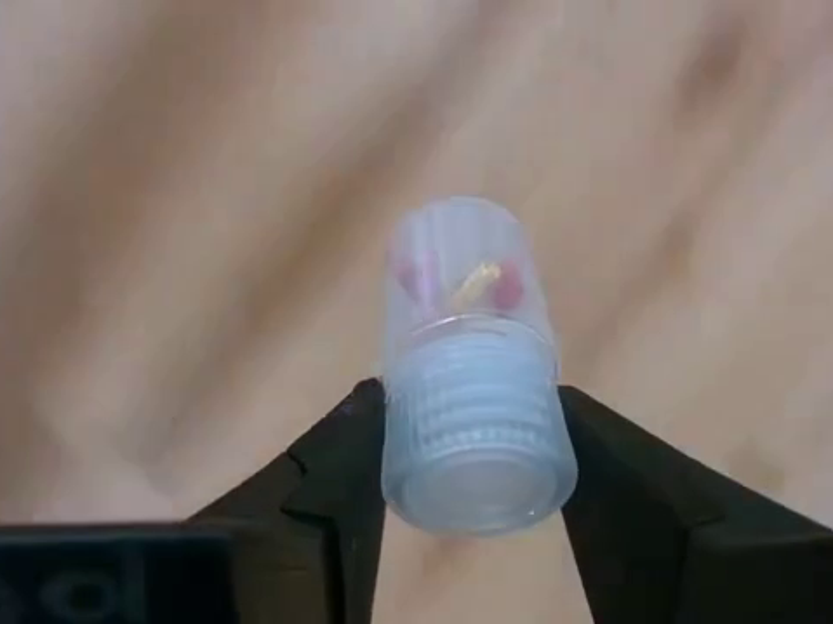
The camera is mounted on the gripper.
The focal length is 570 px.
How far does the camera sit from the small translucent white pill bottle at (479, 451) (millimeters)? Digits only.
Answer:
80
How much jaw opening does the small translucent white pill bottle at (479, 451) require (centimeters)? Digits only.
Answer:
2.9
